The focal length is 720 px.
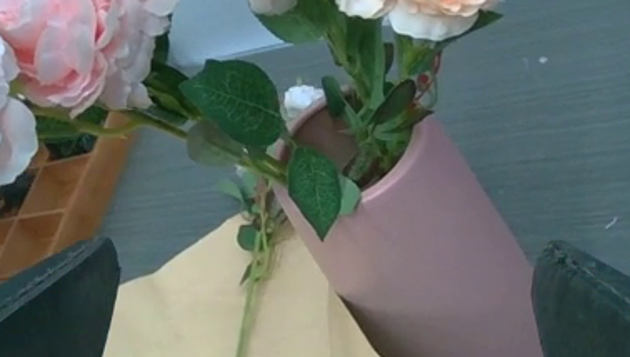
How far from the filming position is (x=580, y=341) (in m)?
0.120

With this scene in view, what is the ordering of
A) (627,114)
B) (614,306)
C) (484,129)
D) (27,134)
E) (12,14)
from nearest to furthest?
1. (614,306)
2. (27,134)
3. (12,14)
4. (627,114)
5. (484,129)

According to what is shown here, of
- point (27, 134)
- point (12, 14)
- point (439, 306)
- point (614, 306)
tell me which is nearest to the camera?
point (614, 306)

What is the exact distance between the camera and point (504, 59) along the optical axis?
2.425 ft

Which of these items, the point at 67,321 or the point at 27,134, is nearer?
the point at 67,321

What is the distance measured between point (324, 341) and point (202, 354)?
0.128 metres

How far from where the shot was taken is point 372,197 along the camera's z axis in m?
0.333

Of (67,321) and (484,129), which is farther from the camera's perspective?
(484,129)

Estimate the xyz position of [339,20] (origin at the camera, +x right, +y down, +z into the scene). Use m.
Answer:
(0.012, -0.073, 0.333)

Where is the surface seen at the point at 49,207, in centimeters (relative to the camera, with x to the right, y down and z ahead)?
(-33.0, 3.6, 90.7)

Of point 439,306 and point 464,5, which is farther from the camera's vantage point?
point 439,306

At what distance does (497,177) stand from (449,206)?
30.9 centimetres

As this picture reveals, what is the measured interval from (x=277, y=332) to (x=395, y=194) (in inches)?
13.92

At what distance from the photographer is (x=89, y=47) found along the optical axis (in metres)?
0.256

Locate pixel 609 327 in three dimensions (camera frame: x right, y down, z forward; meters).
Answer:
(0.045, 0.023, 0.108)

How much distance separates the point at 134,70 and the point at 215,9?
27.46 inches

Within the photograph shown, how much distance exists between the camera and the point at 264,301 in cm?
68.6

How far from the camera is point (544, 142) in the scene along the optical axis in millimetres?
653

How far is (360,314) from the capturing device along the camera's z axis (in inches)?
15.89

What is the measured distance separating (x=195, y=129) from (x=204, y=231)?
19.84 inches

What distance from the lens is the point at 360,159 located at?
0.340 meters

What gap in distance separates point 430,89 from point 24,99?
0.552 ft

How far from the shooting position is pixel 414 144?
1.113 feet
